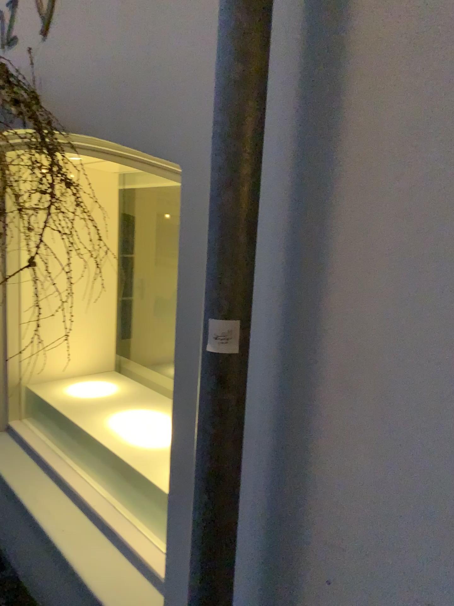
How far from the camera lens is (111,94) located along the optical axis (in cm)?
128

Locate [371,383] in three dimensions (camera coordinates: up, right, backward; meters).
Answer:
(-0.12, 0.21, -0.71)

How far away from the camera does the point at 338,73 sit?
0.74 metres

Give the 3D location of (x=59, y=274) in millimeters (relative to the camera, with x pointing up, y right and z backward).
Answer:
(62, -476, -1430)

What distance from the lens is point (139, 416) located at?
207 centimetres

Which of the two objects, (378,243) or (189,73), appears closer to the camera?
(378,243)

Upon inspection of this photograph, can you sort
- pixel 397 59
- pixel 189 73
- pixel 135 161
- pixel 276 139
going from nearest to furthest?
pixel 397 59
pixel 276 139
pixel 189 73
pixel 135 161

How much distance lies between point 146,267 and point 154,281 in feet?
0.41

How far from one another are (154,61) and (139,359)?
1.74 m

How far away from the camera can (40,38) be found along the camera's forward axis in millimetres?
1657

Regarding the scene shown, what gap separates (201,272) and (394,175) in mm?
441

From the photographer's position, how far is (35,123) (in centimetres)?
134

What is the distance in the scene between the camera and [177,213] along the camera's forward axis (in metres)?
1.05

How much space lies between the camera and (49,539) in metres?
1.70

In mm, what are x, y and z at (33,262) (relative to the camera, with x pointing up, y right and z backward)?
(95, -545, -1415)

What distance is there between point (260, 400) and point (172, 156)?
56 centimetres

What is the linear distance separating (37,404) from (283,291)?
1860 millimetres

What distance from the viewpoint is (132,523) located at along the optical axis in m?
1.60

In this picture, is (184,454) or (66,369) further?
(66,369)

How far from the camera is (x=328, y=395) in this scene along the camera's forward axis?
2.55ft

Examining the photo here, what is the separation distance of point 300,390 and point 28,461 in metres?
1.65

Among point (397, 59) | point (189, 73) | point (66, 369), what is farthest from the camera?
point (66, 369)

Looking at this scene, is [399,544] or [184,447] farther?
[184,447]
